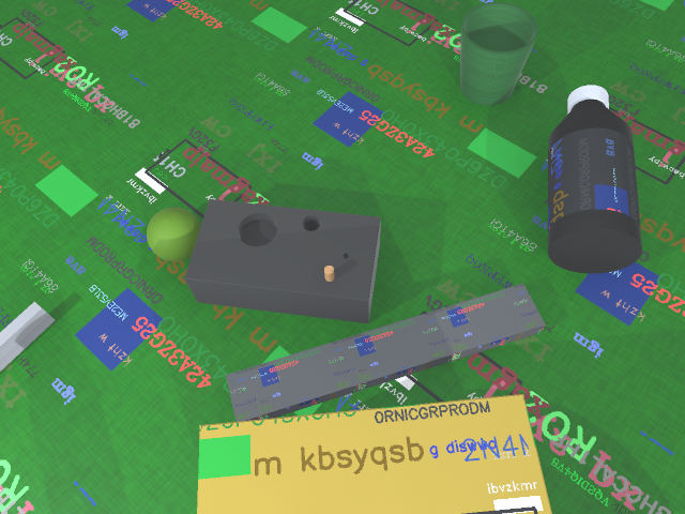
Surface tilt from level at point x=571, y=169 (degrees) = 44
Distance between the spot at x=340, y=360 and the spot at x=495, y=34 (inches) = 12.2
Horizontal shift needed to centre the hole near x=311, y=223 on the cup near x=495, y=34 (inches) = 8.7
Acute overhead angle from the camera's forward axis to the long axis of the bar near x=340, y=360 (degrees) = 77
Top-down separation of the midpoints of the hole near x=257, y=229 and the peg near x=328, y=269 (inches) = 2.5
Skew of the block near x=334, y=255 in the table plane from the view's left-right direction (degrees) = 9
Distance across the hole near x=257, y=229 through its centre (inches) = 1.1
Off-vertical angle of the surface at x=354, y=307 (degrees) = 0
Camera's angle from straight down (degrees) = 30
